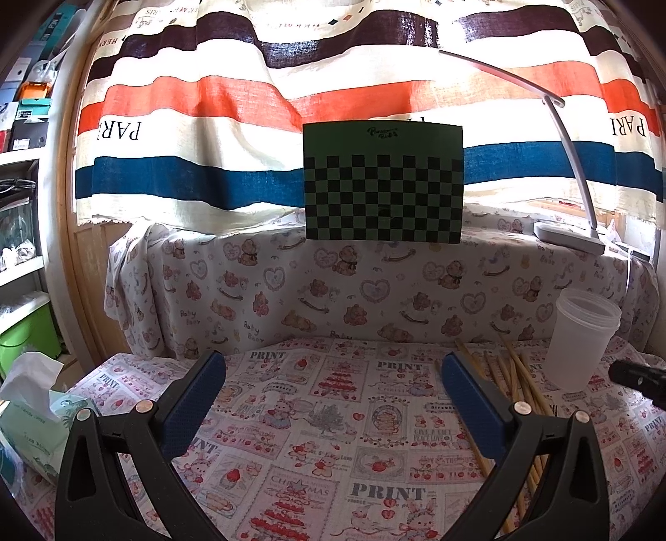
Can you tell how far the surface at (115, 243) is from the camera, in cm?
39
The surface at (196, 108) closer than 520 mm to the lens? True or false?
true
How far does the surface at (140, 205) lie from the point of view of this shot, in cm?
33
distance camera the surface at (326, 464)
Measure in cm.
16
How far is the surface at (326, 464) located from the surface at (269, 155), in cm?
36
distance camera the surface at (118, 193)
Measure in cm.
31
